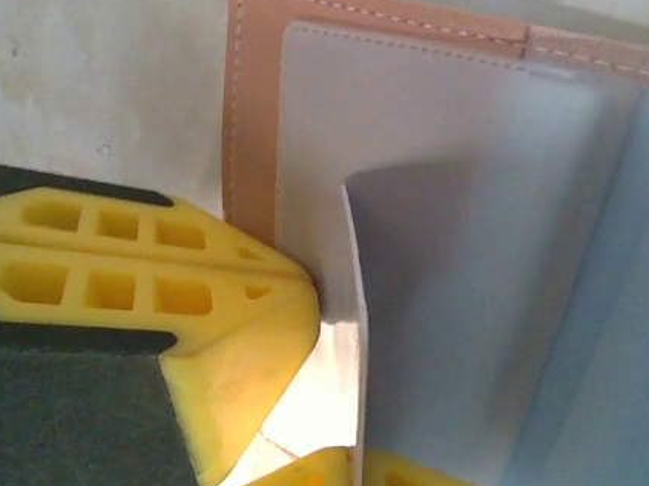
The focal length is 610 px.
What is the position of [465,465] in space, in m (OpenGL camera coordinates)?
(0.027, -0.043, -0.114)

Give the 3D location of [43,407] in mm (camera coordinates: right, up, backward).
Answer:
(-41, -24, -90)

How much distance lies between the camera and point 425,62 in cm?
10.3

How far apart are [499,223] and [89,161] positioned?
13.1 centimetres

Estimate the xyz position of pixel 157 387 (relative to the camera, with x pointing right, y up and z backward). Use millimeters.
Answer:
(-26, -22, -93)

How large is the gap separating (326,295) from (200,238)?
0.028 metres

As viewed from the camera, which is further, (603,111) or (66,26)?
(66,26)

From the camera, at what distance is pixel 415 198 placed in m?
0.109

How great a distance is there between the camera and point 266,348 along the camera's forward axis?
0.358 ft

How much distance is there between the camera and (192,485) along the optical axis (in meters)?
0.108

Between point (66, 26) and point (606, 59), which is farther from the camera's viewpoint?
point (66, 26)

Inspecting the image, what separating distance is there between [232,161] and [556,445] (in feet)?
0.286

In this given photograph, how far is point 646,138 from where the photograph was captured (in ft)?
0.282

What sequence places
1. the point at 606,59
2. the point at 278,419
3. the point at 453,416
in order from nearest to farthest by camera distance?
the point at 606,59
the point at 453,416
the point at 278,419

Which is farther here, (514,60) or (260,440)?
(260,440)

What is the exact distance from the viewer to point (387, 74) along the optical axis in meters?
0.108

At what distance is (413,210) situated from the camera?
0.360 ft

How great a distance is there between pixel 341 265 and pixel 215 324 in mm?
32

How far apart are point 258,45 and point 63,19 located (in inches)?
3.44

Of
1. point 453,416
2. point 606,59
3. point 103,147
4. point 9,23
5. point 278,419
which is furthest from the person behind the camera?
point 9,23

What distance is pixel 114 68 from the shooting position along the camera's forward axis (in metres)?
0.167

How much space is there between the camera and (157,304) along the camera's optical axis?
10.3 centimetres

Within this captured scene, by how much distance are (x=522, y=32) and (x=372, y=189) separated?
0.123 feet
